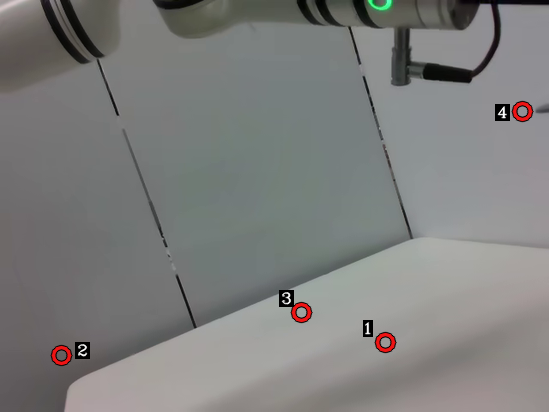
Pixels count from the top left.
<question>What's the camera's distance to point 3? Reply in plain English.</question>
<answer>Roughly 70.4 cm.</answer>
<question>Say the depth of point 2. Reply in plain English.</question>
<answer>That's 74.5 cm.</answer>
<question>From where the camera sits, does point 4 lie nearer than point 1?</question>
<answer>No</answer>
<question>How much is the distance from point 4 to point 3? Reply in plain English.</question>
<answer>That's roughly 37.2 cm.</answer>
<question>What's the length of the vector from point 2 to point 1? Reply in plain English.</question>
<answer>~47.3 cm</answer>
